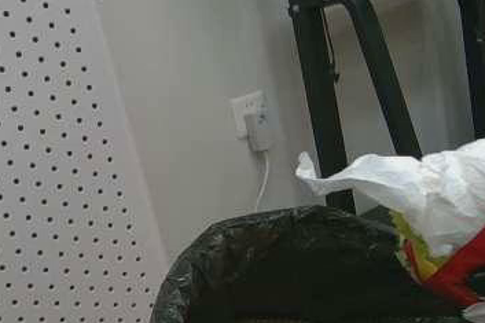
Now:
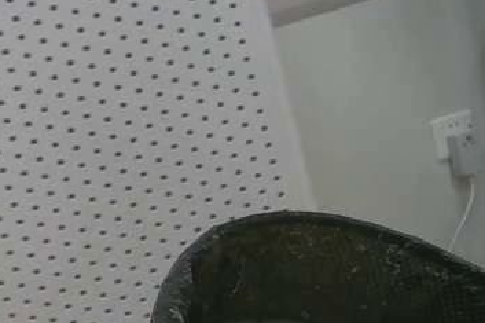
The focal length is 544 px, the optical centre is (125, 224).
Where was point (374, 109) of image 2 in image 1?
[182, 87]
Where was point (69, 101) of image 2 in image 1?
out of view
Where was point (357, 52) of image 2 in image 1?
[165, 32]
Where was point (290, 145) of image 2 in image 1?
[116, 95]
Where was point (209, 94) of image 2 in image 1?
[28, 33]
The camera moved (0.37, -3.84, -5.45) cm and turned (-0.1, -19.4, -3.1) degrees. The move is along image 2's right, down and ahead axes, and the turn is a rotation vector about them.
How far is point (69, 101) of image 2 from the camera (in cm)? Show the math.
Same point in image 1: out of view, so can't triangulate
Depth ~ 49.4 cm
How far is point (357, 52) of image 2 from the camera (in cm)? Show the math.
Same point in image 1: (165, 32)
Lens distortion: small
Corrected for the turn = (165, 32) rotated by (0.1, 19.4, 3.1) degrees = (375, 21)
Shift in y = 21 - 52 = -31 px
Pixels from centre = 21 - 224 = -203 px
Depth = (focal length * move down - pixels from centre * move ahead) / shift = (544 * (-3.84) - (-203) * (-5.45)) / (-31) = (-2088.96 - 1106.35) / (-31) = -3195.31 / (-31) = 103.1 cm
